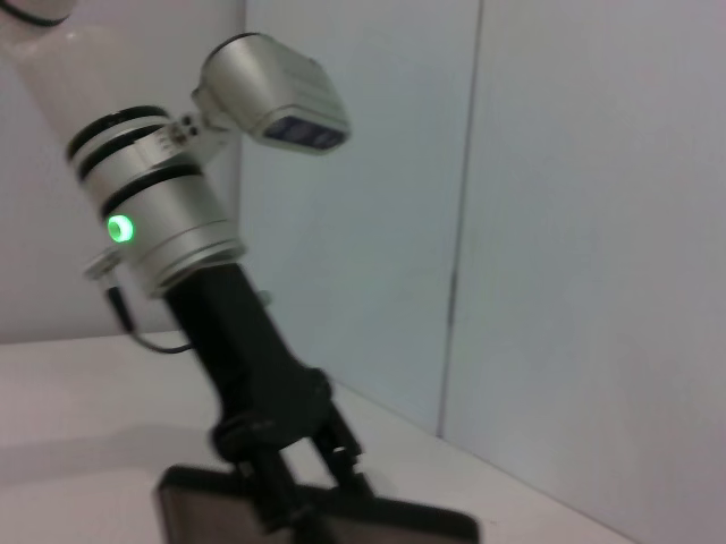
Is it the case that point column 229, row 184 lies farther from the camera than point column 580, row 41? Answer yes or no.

Yes

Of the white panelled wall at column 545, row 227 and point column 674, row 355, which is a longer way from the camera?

white panelled wall at column 545, row 227

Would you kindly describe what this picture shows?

A robot arm with a black gripper and a glowing green light reaches down to a dark-edged object on a white surface, beside pale walls.

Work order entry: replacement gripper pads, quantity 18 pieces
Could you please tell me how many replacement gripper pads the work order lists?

The work order lists 18 pieces.

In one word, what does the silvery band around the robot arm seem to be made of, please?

Metal

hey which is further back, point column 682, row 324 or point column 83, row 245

point column 83, row 245

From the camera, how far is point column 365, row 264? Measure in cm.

69.2

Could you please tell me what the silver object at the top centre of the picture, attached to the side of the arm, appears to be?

It appears to be a camera or sensor mounted on a robot arm.

